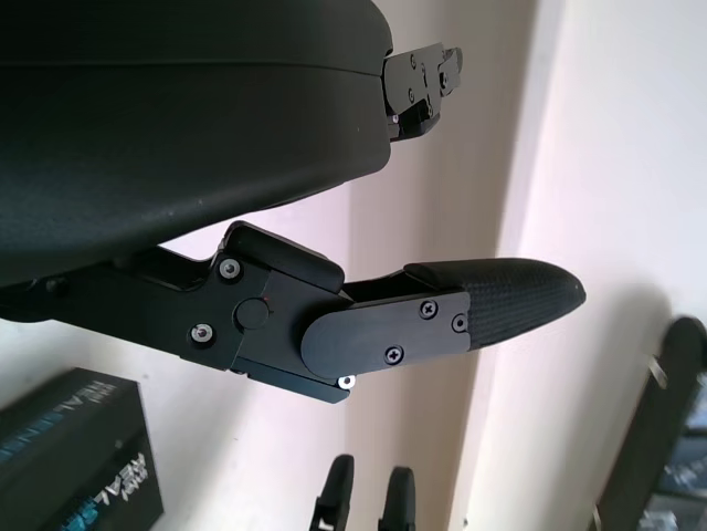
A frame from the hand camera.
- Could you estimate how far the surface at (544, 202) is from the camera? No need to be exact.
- It's roughly 21 inches from the lens.
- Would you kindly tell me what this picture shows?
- The picture shows a close-up of a black mechanical hand with screwed metal joints and a textured fingertip, with a dark object bearing printed lettering at the lower left and pale surfaces behind.
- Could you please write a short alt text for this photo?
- A black robotic hand with jointed fingers is seen close up near a pale wall.
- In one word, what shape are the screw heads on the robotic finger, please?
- Round
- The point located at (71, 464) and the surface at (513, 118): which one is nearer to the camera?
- It's the point located at (71, 464).
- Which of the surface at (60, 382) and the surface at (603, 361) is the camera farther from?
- That would be the surface at (603, 361).
